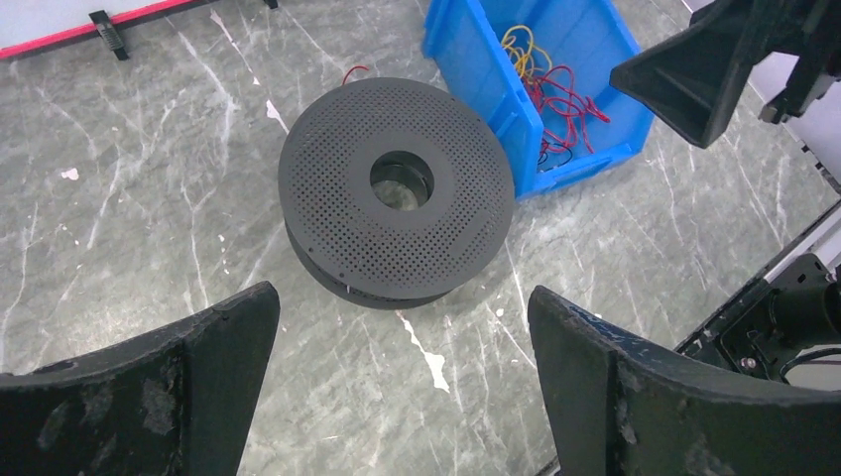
Moving the blue bin at (579, 29) over to the perforated black plastic spool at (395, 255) requires a horizontal shift in the frame to the left.
The vertical direction in the picture that takes the blue bin at (579, 29) to the perforated black plastic spool is down.
